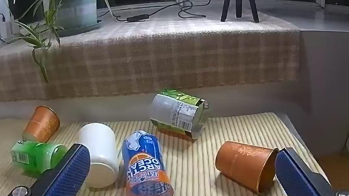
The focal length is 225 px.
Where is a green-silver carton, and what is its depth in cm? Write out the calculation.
Pixel: (179, 114)
Edge pixels: (171, 131), (184, 93)
Apparent size = sqrt((184 - 171)^2 + (131 - 93)^2) = 40 px
Physical size: about 8.0 cm
Distance = focal length * physical size / apparent size = 225 * 8.0 / 40 = 45.0 cm
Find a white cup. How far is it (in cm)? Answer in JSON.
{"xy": [101, 153], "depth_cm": 31.1}
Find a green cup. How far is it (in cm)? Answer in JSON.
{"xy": [37, 157], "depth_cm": 30.8}
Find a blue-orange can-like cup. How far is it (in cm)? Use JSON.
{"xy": [147, 170], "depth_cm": 28.4}
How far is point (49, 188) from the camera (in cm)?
6.8
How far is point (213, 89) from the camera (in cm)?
50.8
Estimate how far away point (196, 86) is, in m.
0.502
